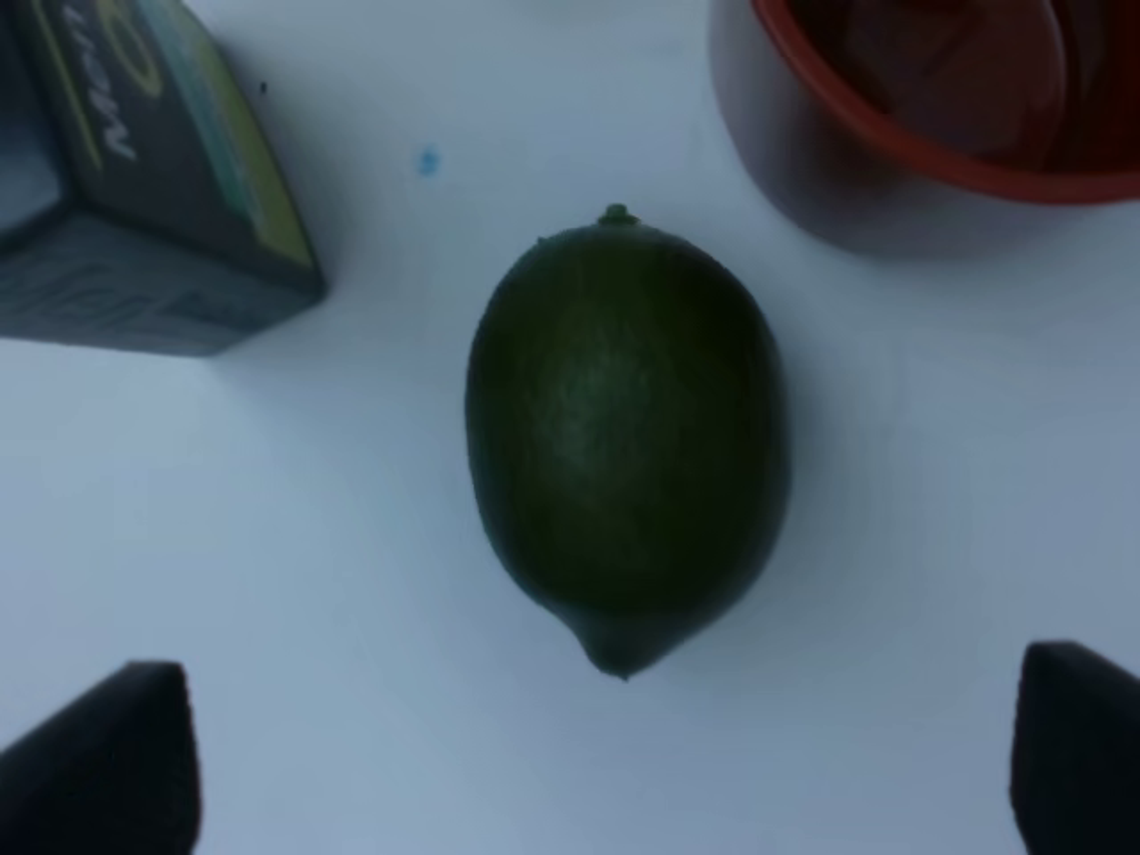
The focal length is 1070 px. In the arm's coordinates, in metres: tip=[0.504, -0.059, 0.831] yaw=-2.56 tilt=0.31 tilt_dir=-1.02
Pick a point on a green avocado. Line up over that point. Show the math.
Green avocado: at (624, 439)
Where the gripper would land: (593, 590)
Offset right in the image ≈ 0.005 m
Offset up in the image ≈ 0.026 m
Image right, in the arm's axes = (cos(yaw), sin(yaw)) = (cos(-2.56), sin(-2.56)) = (-0.836, -0.549)
Image up, in the arm's axes = (-sin(yaw), cos(yaw)) = (0.549, -0.836)
Move = offset right · image right + offset up · image up = 0.005 · (-0.836, -0.549) + 0.026 · (0.549, -0.836) = (0.010, -0.024) m
Goal = tip + move = (0.504, -0.059) + (0.010, -0.024) = (0.514, -0.083) m
Distance to move = √(0.010² + (-0.024)²) = 0.026 m
Lined up before the move (within 0.02 m)? 0.026 ≥ 0.02, so no
